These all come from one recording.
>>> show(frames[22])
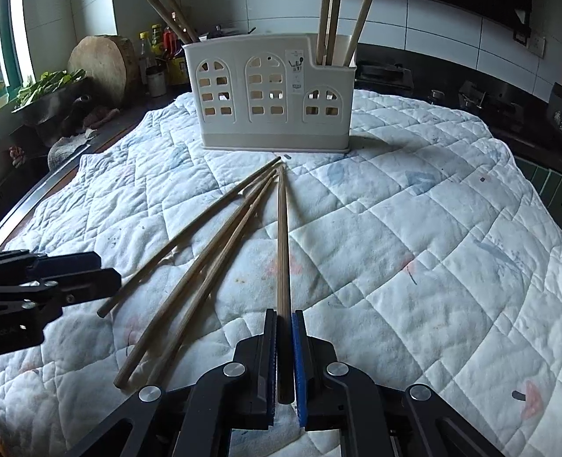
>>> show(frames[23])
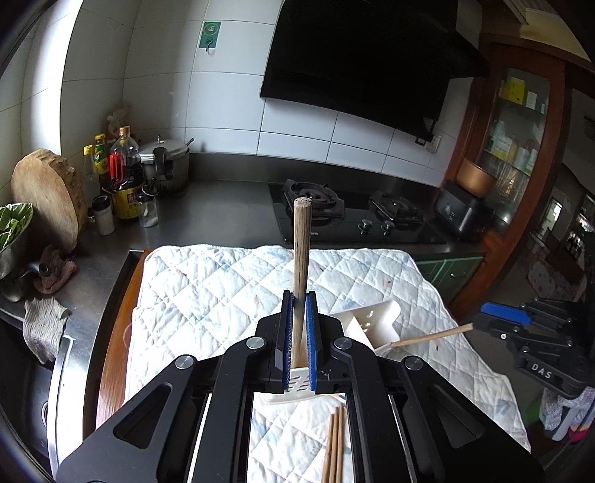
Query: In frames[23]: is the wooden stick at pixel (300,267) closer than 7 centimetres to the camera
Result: no
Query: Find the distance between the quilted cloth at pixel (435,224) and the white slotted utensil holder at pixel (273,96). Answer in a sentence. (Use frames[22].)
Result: The distance separating the quilted cloth at pixel (435,224) and the white slotted utensil holder at pixel (273,96) is roughly 21.1 centimetres.
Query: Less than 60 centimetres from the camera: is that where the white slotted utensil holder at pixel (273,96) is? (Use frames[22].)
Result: yes
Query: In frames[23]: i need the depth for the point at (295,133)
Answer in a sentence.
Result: Relative to the camera, the point at (295,133) sits at a depth of 93.2 centimetres.
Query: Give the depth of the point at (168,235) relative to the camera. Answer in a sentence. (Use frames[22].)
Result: The point at (168,235) lies at roughly 21.7 centimetres from the camera.
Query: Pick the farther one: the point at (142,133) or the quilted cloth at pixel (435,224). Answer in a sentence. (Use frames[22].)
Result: Comparing the quilted cloth at pixel (435,224) and the point at (142,133), the more distant object is the point at (142,133).
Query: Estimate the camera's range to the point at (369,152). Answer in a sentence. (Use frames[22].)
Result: The point at (369,152) has a depth from the camera of 31.4 centimetres.
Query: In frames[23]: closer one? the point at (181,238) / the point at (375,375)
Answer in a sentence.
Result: Looking at the point at (181,238) and the point at (375,375), what sits nearer the lens is the point at (375,375).
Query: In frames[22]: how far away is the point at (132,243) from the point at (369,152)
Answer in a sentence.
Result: A straight line from the point at (369,152) to the point at (132,243) would be 28.0 centimetres long.
